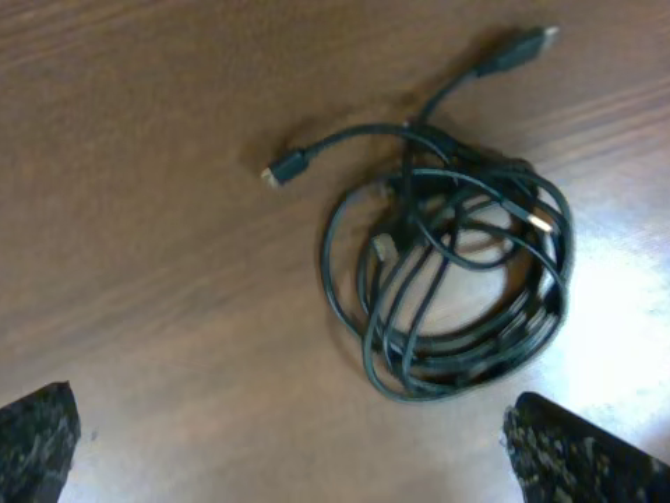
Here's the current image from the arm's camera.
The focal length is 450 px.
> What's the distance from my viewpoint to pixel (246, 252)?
approximately 0.277 metres
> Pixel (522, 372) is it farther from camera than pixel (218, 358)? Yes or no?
yes
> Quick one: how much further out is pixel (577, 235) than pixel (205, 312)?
approximately 0.042 metres
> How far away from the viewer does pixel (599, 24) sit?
approximately 0.302 metres
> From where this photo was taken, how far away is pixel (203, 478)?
approximately 0.292 metres
